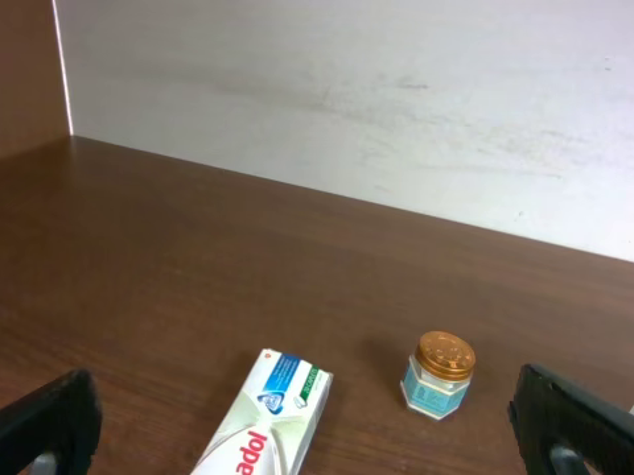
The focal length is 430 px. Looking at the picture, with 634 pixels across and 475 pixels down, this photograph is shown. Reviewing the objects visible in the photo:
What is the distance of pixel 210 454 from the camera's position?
0.228 metres

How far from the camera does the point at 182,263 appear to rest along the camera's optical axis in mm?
427

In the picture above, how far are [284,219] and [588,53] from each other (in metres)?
0.411

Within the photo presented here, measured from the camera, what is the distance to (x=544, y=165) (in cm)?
56.6

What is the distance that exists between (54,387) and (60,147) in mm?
672

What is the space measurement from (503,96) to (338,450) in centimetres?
47.2

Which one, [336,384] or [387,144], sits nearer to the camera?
[336,384]

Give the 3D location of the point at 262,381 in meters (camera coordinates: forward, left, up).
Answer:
(0.275, 0.035, -0.093)

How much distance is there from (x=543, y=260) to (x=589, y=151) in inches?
5.94

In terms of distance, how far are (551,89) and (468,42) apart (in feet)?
0.385

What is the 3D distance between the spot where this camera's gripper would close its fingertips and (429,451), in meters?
0.231

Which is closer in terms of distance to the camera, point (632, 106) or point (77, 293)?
point (77, 293)

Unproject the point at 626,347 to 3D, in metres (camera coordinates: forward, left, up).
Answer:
(0.418, -0.302, -0.107)

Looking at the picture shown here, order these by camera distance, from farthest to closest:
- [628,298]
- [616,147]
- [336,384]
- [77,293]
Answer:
[616,147]
[628,298]
[77,293]
[336,384]

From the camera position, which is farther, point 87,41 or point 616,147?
point 87,41

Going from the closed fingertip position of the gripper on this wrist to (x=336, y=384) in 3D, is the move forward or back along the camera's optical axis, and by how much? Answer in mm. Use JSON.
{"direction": "forward", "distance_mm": 226}

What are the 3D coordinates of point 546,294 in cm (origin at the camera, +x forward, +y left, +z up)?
(48.0, -25.6, -6.4)

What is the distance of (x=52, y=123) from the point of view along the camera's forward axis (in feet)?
2.139

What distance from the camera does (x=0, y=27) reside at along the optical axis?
54.7cm

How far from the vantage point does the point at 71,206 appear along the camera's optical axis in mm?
491

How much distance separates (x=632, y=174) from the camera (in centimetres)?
54.4

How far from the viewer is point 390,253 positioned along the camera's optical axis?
507 millimetres

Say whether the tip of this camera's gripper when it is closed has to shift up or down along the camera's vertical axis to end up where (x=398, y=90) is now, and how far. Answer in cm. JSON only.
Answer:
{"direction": "up", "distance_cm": 22.9}

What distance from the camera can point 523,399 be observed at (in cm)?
9.2

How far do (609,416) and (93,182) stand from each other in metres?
0.597

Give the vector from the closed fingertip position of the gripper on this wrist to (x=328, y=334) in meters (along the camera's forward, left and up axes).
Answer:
(0.273, -0.012, -0.049)

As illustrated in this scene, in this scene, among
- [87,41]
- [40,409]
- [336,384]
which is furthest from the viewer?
[87,41]
